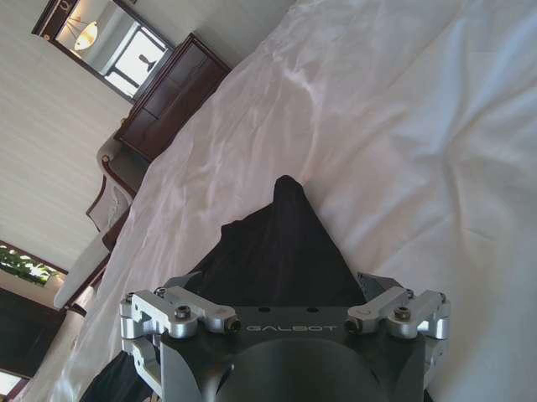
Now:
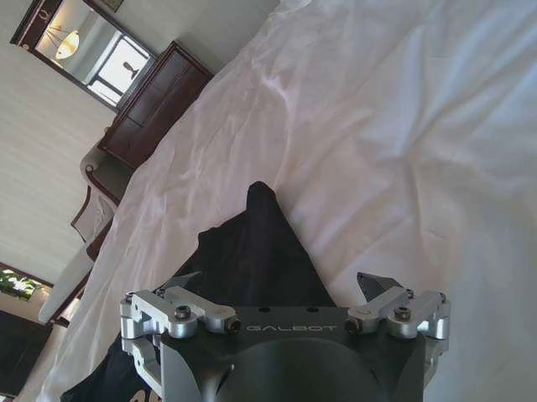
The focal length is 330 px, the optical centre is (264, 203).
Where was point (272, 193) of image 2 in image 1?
[299, 187]
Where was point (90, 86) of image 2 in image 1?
[107, 77]
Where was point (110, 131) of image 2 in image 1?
[126, 123]
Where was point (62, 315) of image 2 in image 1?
[76, 301]
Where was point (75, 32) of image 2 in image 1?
[93, 23]
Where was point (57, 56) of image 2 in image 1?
[76, 47]
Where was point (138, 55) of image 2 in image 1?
[155, 47]
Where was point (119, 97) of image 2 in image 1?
[135, 89]
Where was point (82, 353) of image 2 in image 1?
[102, 339]
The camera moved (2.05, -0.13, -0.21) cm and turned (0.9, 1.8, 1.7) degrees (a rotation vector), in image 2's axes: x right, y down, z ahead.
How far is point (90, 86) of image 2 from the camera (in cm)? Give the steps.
Match in image 1: (107, 77)
Lens distortion: small
Corrected for the turn = (107, 77) rotated by (-0.9, -1.8, -1.7) degrees = (91, 86)
Shift in x = 91 − 90 = 1 px, too small to triangulate
Depth by eye ≈ 300.7 cm
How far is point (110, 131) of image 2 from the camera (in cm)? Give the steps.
Match in image 1: (126, 123)
Lens distortion: small
Corrected for the turn = (126, 123) rotated by (-0.9, -1.8, -1.7) degrees = (112, 132)
Shift in x = 112 − 110 = 2 px, too small to triangulate
Depth by eye ≈ 283.8 cm
